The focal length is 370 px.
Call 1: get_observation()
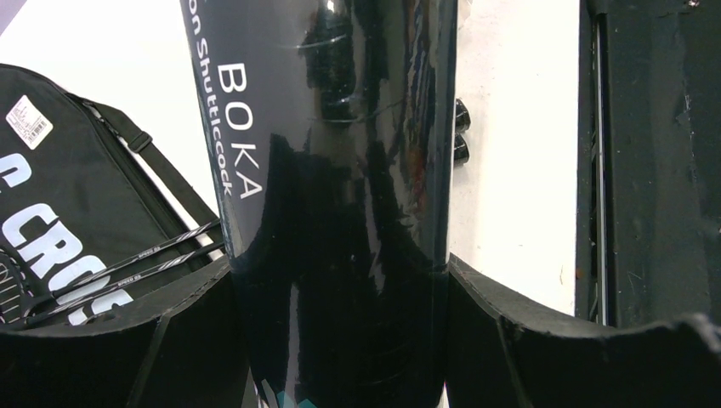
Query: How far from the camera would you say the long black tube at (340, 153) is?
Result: around 7.8 cm
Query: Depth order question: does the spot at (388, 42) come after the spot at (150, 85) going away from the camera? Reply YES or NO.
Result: NO
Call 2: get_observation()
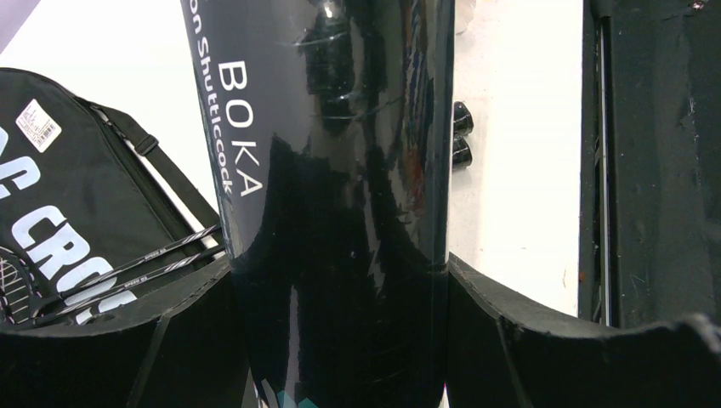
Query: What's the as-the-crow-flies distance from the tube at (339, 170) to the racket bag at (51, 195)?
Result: around 42.7 cm
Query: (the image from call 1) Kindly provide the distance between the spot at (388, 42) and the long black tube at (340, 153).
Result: around 2.4 cm
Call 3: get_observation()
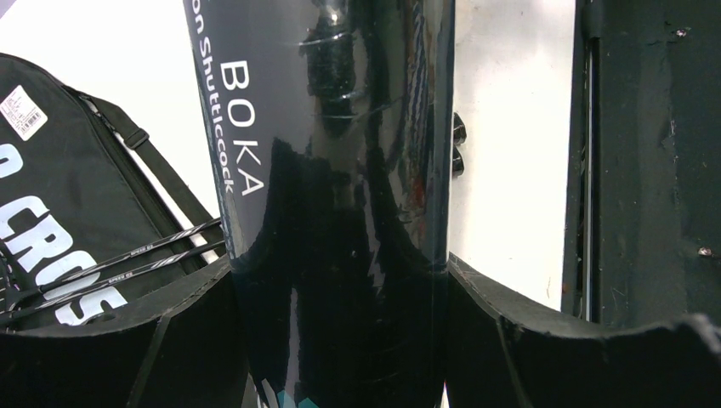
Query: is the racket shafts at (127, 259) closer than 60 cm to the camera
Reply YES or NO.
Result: YES
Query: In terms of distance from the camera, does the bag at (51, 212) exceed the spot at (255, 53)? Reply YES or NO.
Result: YES
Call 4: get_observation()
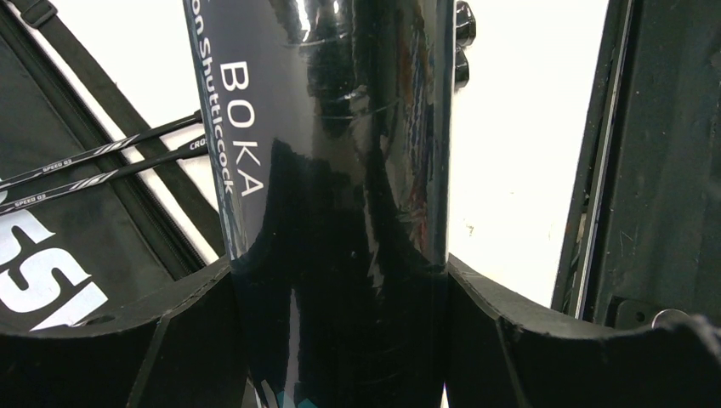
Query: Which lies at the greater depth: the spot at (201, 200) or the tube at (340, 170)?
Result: the spot at (201, 200)
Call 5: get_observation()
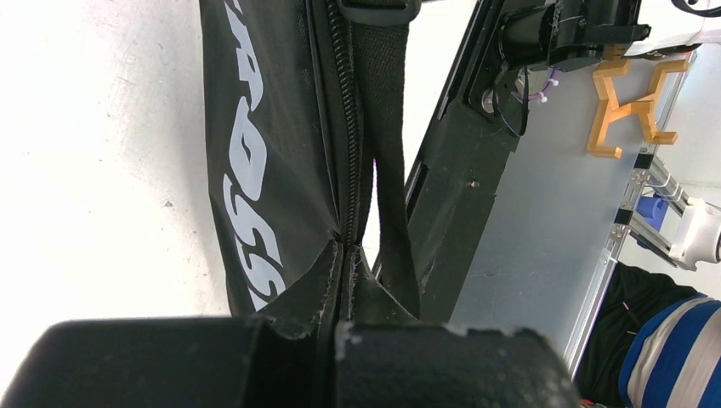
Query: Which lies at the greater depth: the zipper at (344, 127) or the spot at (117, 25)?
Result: the spot at (117, 25)
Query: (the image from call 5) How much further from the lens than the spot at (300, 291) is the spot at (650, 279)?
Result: around 91.0 cm
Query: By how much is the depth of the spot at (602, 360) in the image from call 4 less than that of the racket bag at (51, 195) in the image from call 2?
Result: 32.9 cm
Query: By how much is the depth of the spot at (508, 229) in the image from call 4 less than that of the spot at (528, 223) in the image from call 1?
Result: 4.8 cm
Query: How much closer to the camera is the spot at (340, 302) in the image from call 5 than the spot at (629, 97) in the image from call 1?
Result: 25.3 cm
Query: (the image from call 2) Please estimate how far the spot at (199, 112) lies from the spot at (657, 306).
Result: around 45.4 cm
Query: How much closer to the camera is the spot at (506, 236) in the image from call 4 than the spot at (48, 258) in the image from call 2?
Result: 9.3 cm
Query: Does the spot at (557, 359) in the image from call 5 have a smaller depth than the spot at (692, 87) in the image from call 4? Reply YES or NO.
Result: YES
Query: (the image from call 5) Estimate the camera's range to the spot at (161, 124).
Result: around 28.2 cm
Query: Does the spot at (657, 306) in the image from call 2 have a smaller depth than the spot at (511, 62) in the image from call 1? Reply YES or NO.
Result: YES
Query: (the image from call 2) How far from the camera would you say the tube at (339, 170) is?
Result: around 8.1 cm
